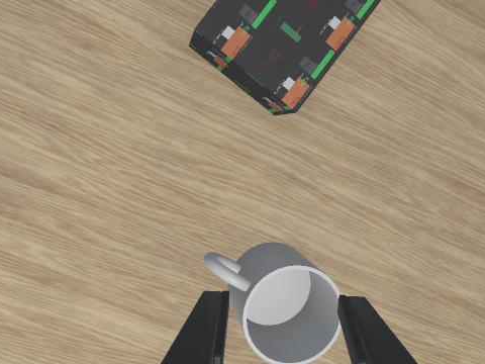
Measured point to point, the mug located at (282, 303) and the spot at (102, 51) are 27 cm apart.
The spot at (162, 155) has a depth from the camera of 42 cm.
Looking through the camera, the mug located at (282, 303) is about 45 cm away.
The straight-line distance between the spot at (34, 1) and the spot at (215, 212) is 23 cm.
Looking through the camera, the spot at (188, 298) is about 44 cm away.
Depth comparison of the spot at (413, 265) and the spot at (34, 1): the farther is the spot at (413, 265).
